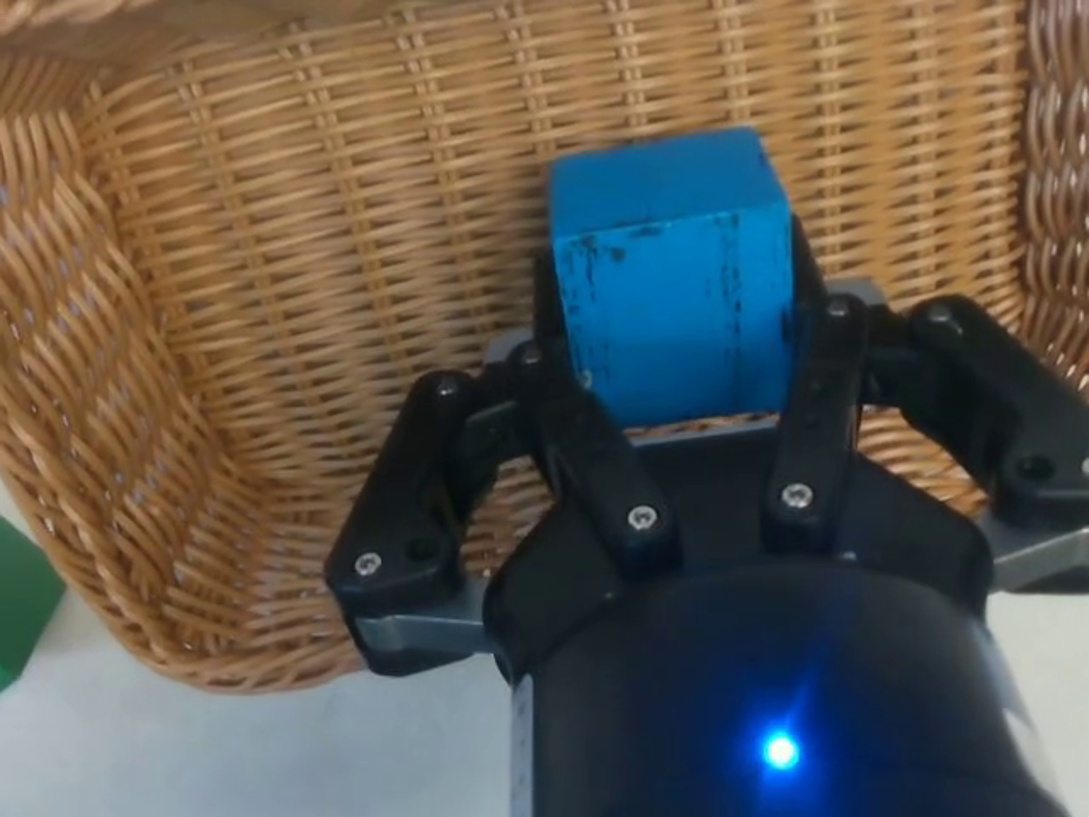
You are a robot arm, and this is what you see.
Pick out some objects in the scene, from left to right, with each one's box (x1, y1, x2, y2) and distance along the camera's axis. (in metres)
1. wicker basket: [0, 0, 1089, 691]; 0.276 m
2. green block: [0, 519, 65, 691]; 0.324 m

